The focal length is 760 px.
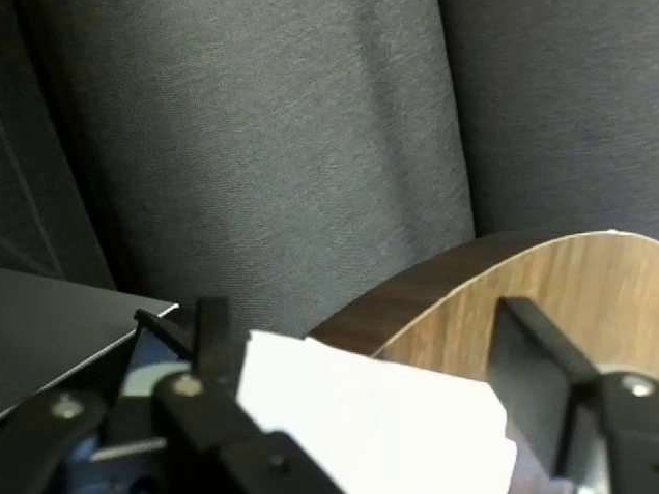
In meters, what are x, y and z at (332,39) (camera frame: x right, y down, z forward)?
(0.001, -0.296, 1.102)

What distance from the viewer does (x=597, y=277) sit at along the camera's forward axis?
1.023 ft

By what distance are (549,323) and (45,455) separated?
0.099 meters

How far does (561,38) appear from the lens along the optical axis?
126.7 centimetres

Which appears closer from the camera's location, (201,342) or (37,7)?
(201,342)

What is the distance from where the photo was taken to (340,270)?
46.13 inches

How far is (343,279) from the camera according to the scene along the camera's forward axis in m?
1.178

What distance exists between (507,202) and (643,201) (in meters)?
0.218

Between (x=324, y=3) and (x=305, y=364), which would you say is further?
(x=324, y=3)

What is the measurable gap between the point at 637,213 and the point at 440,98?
39.1 centimetres

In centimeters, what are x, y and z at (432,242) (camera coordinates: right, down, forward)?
(17.4, -0.7, 135.2)

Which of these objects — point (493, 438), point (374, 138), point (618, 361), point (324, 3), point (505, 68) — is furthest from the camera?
point (505, 68)

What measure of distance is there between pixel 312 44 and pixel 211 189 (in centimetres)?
24.8

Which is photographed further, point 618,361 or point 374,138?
point 374,138

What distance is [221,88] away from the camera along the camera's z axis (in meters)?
0.998

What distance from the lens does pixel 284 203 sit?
1.083 m

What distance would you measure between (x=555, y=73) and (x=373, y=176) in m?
0.354

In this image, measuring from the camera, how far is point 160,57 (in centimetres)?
96.6

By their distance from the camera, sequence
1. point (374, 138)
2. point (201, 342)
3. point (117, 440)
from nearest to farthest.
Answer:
point (117, 440) < point (201, 342) < point (374, 138)

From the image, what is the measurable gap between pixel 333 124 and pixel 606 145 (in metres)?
0.493

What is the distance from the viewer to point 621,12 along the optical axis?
122.1 cm

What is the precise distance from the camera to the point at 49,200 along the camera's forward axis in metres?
1.155

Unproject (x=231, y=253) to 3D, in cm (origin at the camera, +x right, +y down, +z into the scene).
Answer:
(-14.2, 0.9, 108.6)
